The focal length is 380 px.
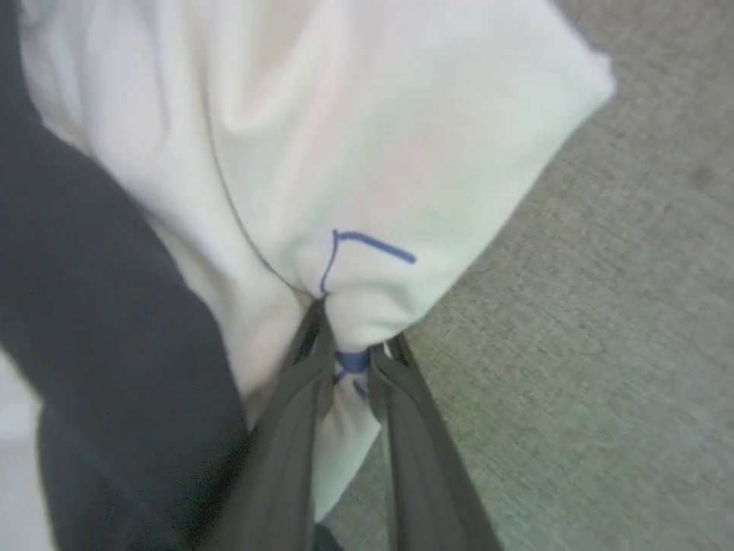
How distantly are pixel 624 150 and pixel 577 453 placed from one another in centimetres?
7.1

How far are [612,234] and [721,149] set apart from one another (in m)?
0.031

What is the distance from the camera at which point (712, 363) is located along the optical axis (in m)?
0.087

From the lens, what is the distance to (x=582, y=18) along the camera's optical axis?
3.59 inches

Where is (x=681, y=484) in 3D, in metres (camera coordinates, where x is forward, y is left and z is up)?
(0.088, -0.071, -0.047)

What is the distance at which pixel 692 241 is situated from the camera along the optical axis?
0.088m

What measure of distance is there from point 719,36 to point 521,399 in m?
0.097

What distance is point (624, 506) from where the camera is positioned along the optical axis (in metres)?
0.089

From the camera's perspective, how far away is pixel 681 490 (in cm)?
8.8

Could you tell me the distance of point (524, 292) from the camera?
0.092m

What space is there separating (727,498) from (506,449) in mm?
49

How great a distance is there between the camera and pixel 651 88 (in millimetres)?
90

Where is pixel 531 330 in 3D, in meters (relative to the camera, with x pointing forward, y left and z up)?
(0.091, -0.038, -0.013)

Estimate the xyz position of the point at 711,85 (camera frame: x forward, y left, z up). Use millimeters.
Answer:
(89, -79, 44)

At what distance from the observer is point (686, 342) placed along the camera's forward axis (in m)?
0.088

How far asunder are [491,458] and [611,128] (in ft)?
0.270

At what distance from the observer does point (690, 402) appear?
0.287ft
